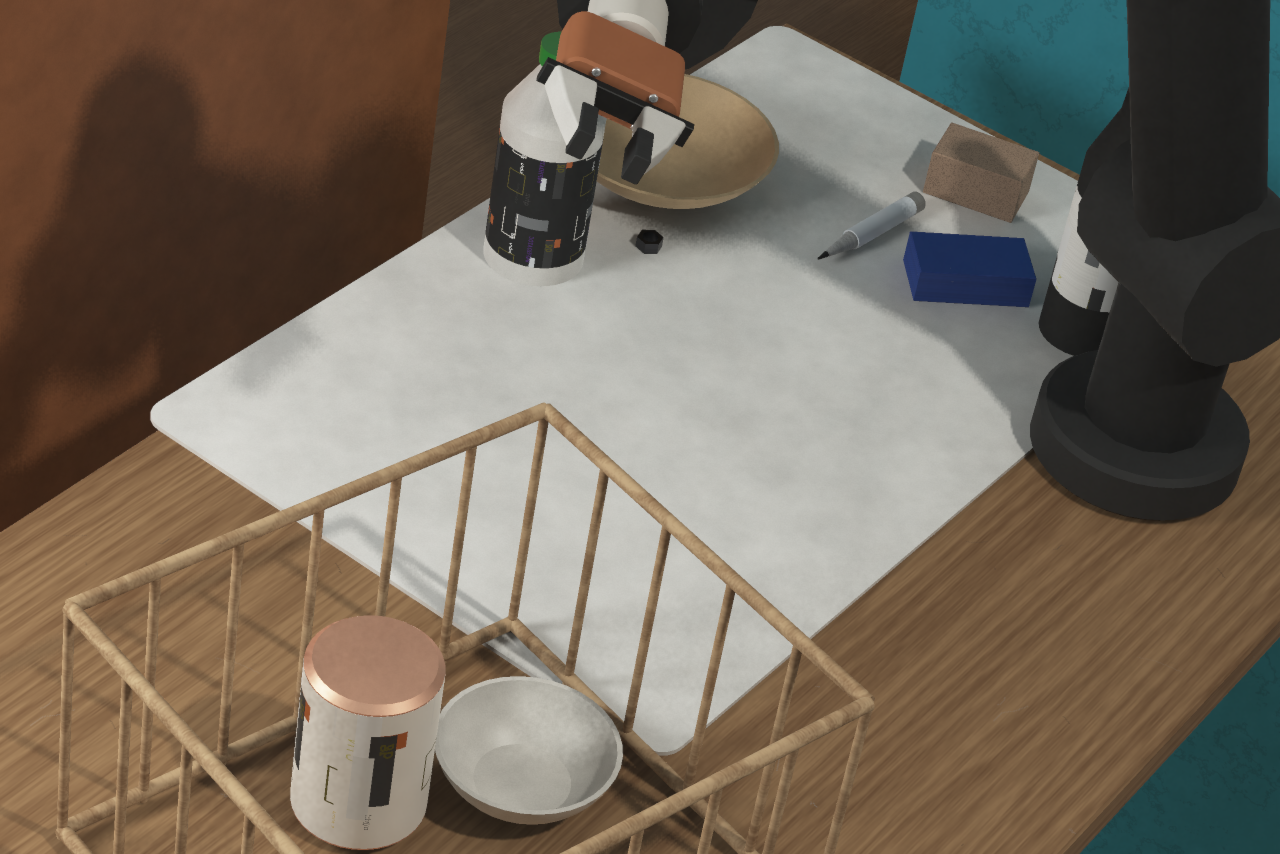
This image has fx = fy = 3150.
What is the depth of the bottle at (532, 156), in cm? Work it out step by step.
Actual size ≈ 6.7 cm
Opposite edges: (496, 151), (598, 167)
Apparent size = √((598 - 496)² + (167 - 151)²) = 103 px
Distance = focal length · actual size / apparent size = 3150 · 6.7 / 103 = 204.9 cm
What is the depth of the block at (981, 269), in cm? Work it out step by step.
Actual size ≈ 8.8 cm
Opposite edges: (905, 265), (1034, 273)
Apparent size = √((1034 - 905)² + (273 - 265)²) = 129 px
Distance = focal length · actual size / apparent size = 3150 · 8.8 / 129 = 214.9 cm
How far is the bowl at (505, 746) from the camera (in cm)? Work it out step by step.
Actual size ≈ 10.1 cm
Opposite edges: (437, 737), (620, 763)
Apparent size = √((620 - 437)² + (763 - 737)²) = 185 px
Distance = focal length · actual size / apparent size = 3150 · 10.1 / 185 = 172.0 cm
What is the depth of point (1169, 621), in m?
1.92
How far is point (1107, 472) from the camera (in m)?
1.97
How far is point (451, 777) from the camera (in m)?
1.69
